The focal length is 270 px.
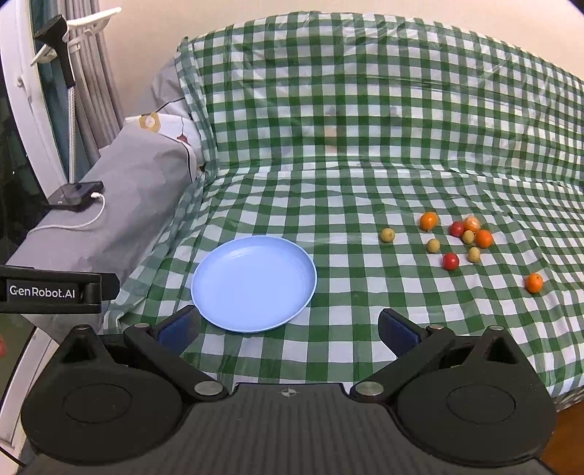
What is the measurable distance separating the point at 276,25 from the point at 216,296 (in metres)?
0.69

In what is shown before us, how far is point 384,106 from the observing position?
0.63m

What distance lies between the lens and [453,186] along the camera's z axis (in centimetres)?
59.3

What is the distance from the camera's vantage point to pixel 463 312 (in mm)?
352

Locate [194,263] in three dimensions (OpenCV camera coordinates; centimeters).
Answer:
(-17.0, 3.4, 47.1)

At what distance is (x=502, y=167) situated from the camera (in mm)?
623

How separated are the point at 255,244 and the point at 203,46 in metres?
0.59

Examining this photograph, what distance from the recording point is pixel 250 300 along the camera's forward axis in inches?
16.10

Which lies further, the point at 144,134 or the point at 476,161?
the point at 476,161

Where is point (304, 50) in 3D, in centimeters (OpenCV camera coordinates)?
(3.8, -50.2, 57.8)

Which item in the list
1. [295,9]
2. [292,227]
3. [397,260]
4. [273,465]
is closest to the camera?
[273,465]

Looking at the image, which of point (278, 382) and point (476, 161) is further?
point (476, 161)

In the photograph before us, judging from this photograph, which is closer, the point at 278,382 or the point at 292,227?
the point at 278,382

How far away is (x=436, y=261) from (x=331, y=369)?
27.3 cm

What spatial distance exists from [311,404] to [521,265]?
57.5cm

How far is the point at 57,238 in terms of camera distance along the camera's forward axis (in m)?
0.32

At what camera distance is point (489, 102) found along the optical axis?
54.8 cm

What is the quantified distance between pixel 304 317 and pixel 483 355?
33.1 centimetres

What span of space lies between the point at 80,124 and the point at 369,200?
97.9 centimetres

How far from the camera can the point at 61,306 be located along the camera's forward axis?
0.10 m

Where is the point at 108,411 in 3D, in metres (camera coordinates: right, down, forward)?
(-0.038, 0.035, 0.040)

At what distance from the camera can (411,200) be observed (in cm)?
57.3

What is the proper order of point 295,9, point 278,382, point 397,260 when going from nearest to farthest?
1. point 278,382
2. point 397,260
3. point 295,9
